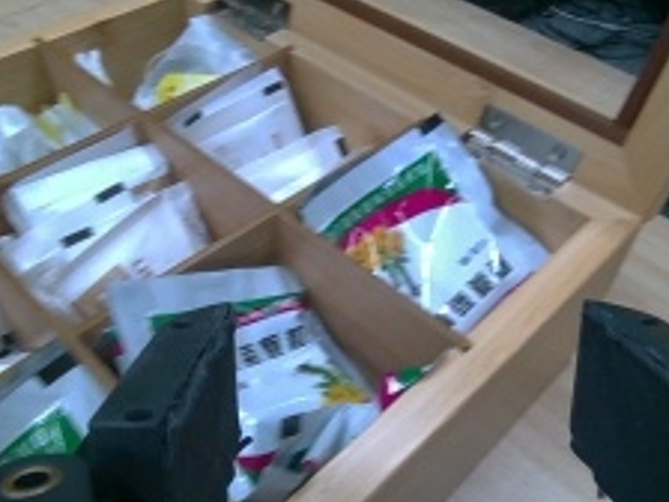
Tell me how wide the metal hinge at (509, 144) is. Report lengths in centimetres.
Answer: 1.7cm or so.
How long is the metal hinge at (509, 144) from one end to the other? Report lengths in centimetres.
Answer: around 3.6cm
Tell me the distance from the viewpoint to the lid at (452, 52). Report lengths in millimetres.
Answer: Depth: 230mm.
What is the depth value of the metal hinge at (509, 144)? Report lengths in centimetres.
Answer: 22.1cm from the camera.
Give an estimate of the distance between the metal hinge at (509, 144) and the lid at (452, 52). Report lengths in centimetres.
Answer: Estimated: 4.0cm.
